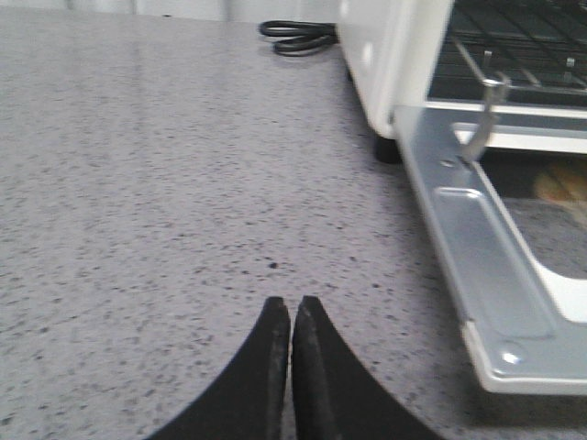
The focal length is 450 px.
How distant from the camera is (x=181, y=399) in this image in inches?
5.70

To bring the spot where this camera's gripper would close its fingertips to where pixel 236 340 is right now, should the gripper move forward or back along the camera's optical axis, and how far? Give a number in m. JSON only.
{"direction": "forward", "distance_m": 0.048}

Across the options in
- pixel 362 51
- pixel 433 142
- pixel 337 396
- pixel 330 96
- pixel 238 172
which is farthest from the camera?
pixel 330 96

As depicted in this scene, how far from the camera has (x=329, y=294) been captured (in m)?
0.185

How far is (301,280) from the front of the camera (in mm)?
190

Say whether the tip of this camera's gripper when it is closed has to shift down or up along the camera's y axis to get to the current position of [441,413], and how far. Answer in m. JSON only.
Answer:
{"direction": "down", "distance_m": 0.035}

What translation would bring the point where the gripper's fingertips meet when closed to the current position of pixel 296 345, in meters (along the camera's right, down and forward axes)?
(0.001, -0.002, -0.018)

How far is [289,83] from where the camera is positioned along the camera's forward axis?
0.383 meters

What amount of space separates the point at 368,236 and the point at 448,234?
57 mm

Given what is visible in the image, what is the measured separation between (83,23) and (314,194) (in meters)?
0.384

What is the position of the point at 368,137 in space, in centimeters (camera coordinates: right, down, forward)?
(5.0, -4.3, 30.7)

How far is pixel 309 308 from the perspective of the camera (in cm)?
10.3

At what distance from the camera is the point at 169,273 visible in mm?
189

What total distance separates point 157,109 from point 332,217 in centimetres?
16.6

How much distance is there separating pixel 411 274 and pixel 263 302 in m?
0.066

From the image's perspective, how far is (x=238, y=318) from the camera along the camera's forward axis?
0.565 feet

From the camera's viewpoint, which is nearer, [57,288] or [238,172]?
[57,288]

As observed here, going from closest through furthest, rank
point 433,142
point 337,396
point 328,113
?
1. point 337,396
2. point 433,142
3. point 328,113

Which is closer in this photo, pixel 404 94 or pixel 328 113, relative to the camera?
pixel 404 94

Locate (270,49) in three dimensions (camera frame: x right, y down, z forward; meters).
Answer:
(-0.024, -0.152, 0.455)

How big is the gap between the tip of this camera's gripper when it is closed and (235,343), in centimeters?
5.4

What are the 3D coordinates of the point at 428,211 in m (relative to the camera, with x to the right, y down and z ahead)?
(0.053, 0.004, 0.178)

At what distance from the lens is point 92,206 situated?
0.223 metres

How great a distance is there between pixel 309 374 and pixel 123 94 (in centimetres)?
30.8

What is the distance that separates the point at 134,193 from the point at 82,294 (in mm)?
70

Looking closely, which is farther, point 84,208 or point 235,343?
point 84,208

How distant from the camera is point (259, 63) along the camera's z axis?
0.419 metres
